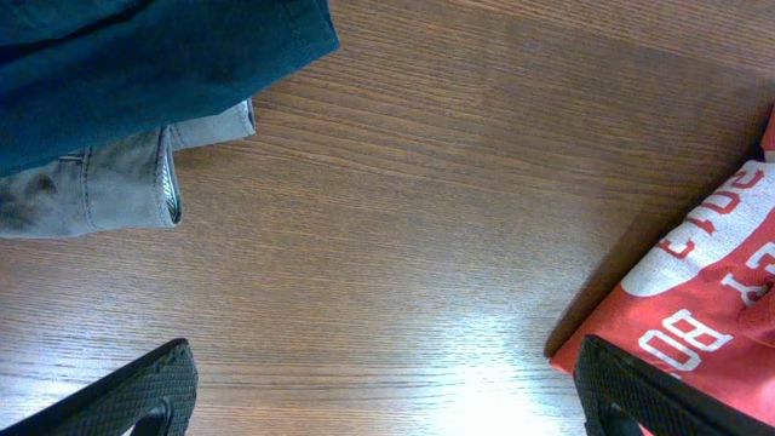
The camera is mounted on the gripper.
how far in front of the tool tip is the clothes at (x=716, y=279), along the approach
1. 150 mm
2. 525 mm
3. 281 mm
4. 984 mm
-> 1
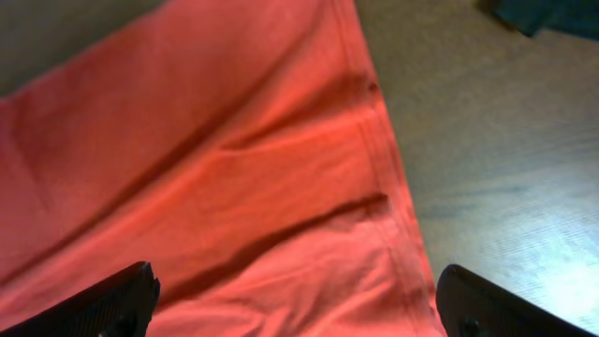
how far in front of the tool tip is the hem at (x=383, y=160), along the approach
1. 75 mm
2. 23 mm
3. 41 mm
4. 137 mm
-> 4
